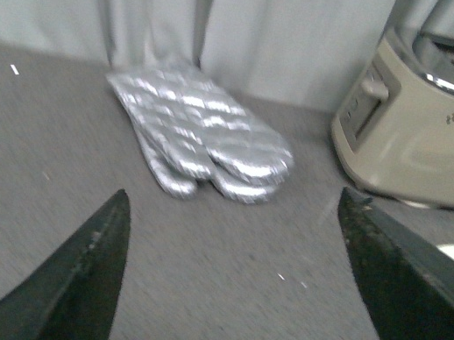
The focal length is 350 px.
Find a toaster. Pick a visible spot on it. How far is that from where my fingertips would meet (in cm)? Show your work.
Where the fingertips would meet: at (233, 198), depth ≈ 10.2 cm
Toaster: at (405, 125), depth ≈ 41.3 cm
Forward = object depth − fingertip depth = 41.3 − 10.2 = 31.1 cm
Right of the fingertips ≈ 23.6 cm
Down from the fingertips ≈ -2.9 cm
Straight-line distance = √(forward² + right² + down²) = √(31.1² + 23.6² + (-2.9)²) = 39.1 cm
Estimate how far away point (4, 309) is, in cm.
6.0
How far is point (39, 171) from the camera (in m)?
0.408
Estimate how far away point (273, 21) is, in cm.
54.1
